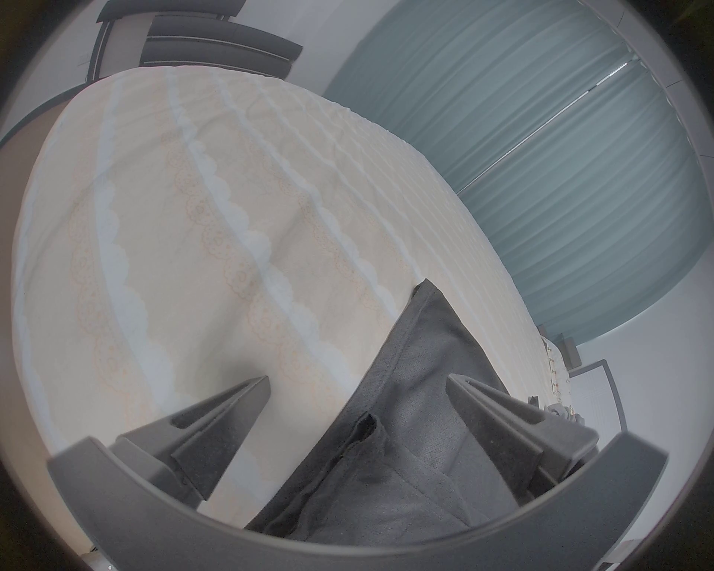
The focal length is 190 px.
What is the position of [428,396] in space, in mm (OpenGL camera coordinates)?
(61, -93, -142)

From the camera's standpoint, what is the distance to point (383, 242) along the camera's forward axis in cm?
20.8

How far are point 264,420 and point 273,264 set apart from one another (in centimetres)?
8.9

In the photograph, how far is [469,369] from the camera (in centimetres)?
19.5

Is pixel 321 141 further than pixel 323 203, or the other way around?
pixel 321 141

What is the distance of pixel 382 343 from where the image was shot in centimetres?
14.4

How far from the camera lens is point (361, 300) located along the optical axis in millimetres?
150

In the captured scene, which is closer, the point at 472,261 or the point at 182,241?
the point at 182,241

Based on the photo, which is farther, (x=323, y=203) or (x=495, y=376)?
(x=495, y=376)

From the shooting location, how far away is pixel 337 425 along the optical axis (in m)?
0.094

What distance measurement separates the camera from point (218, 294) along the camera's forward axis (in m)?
0.088

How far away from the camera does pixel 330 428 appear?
3.64 inches

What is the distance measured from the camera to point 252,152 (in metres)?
0.149

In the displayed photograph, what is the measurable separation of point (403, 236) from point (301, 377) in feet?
0.685

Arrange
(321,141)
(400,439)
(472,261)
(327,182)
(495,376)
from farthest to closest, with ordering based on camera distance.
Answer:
(472,261)
(321,141)
(495,376)
(327,182)
(400,439)

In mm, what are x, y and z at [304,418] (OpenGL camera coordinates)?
(-27, -70, -88)

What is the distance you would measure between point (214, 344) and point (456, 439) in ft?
0.682

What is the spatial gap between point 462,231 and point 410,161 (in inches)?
12.12

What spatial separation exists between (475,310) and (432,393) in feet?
0.698

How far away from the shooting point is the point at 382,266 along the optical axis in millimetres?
187

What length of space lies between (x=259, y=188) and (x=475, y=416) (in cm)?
19.6

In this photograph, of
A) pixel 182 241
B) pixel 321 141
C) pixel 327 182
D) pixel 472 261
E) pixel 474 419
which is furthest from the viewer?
pixel 472 261

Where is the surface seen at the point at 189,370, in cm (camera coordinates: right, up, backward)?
(-7.5, -3.8, -6.6)
